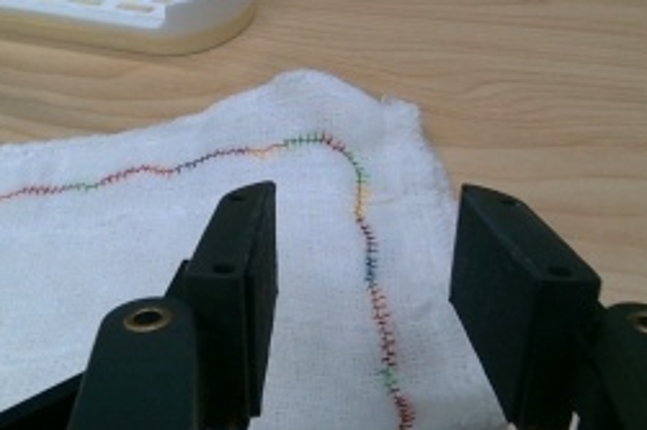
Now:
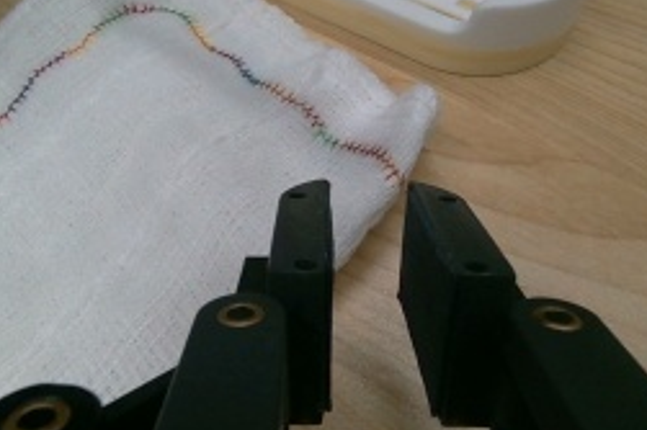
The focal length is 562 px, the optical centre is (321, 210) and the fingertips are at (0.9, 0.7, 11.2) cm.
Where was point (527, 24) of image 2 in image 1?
[205, 11]
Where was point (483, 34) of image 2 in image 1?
[176, 22]
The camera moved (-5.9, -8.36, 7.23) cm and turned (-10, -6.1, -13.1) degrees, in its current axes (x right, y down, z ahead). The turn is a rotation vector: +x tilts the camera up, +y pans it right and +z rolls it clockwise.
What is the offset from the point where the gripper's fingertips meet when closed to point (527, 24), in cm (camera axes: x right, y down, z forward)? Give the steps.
In image 1: (205, 11)
Lens distortion: small
Without the rotation = (205, 11) rotated by (10, 6.1, 13.1) degrees = (322, -120)
Shift in x = 322 − 527 = -205 px
Pixels from centre = 322 − 321 = 1 px
Depth = (focal length × move right − pixels from centre × move ahead) / shift = (562 × (-5.9) − 1 × 7.23) / (-205) = (-3315.8 − 7.23) / (-205) = -3323.03 / (-205) = 16.2 cm
Right of the camera = (x − centre x) × depth / focal length = (527 − 321) × 16.2 / 562 = 5.9 cm
Down from the camera = (y − centre y) × depth / focal length = (24 − 210) × 16.2 / 562 = -5.4 cm
Offset = (right, down, depth) − fingertips = (5.9, -5.4, 16.2) − (0.9, 0.7, 11.2) = (5.0, -6.1, 5.0) cm
If I closed now, would that point be between the fingertips? no
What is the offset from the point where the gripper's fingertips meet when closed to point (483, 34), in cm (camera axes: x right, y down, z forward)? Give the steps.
In image 1: (176, 22)
Lens distortion: small
Without the rotation = (176, 22) rotated by (10, 6.1, 13.1) degrees = (289, -114)
Shift in x = 289 − 483 = -194 px
Pixels from centre = 289 − 321 = -32 px
Depth = (focal length × move right − pixels from centre × move ahead) / shift = (562 × (-5.9) − (-32) × 7.23) / (-194) = (-3315.8 − (-231.36)) / (-194) = -3084.44 / (-194) = 15.9 cm
Right of the camera = (x − centre x) × depth / focal length = (483 − 321) × 15.9 / 562 = 4.6 cm
Down from the camera = (y − centre y) × depth / focal length = (34 − 210) × 15.9 / 562 = -5.0 cm
Offset = (right, down, depth) − fingertips = (4.6, -5.0, 15.9) − (0.9, 0.7, 11.2) = (3.7, -5.7, 4.7) cm
If I closed now, would that point be between the fingertips? no
